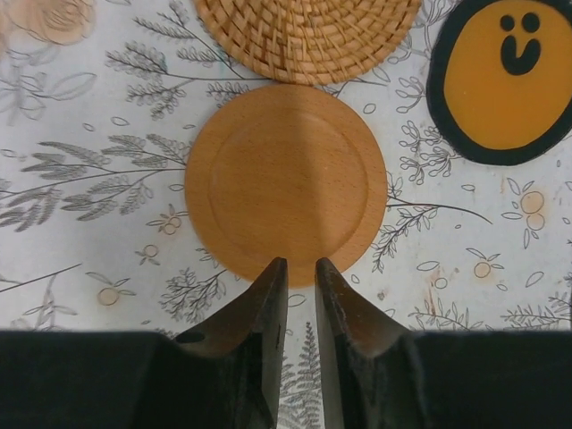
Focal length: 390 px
the orange smiley coaster at (511, 76)–the smooth round wooden coaster at (288, 183) distance (inches) = 5
the smooth round wooden coaster at (288, 183) distance to camera (inches) = 7
est. distance pixel (263, 359) to the woven coaster at (308, 36) (inches) = 6
